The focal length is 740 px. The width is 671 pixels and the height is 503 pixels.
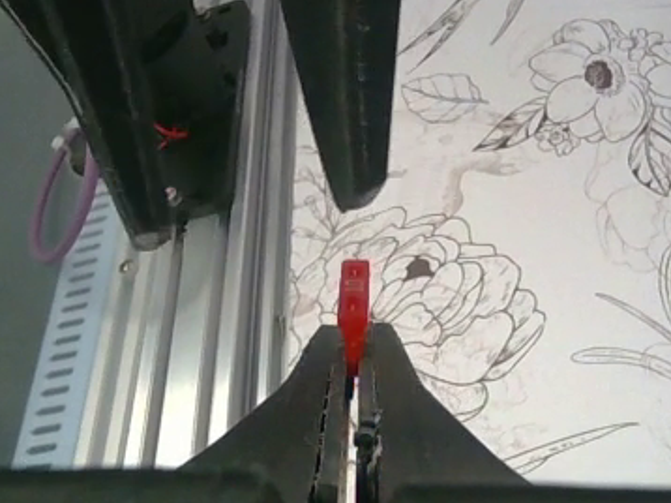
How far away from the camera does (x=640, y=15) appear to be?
0.43 m

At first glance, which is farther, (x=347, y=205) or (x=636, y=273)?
(x=636, y=273)

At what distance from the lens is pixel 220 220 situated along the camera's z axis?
456 mm

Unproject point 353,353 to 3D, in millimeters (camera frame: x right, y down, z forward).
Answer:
(3, 17, 123)

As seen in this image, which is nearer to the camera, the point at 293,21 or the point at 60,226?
the point at 293,21

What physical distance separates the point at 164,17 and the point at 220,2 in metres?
0.16

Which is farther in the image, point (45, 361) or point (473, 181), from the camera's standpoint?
point (45, 361)

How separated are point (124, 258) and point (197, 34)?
0.15m

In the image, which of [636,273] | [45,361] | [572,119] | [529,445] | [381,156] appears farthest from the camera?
[45,361]

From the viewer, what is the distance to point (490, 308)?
355 millimetres

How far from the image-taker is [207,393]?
1.273ft

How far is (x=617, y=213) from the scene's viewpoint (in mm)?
358

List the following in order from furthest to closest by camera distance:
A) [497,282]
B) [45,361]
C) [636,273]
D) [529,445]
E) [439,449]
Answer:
[45,361] → [497,282] → [636,273] → [529,445] → [439,449]

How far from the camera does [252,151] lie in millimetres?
480

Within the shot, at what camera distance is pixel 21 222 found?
0.52 m

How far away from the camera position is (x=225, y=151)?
47.2 centimetres

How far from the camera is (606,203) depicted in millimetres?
364

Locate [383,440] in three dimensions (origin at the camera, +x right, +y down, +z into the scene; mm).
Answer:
(6, 22, 86)

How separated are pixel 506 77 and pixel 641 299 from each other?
0.17m

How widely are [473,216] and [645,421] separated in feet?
0.45

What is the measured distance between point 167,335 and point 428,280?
0.500 ft

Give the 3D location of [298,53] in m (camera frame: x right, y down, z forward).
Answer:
(-0.006, -0.032, 0.120)

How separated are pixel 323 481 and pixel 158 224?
0.05 metres
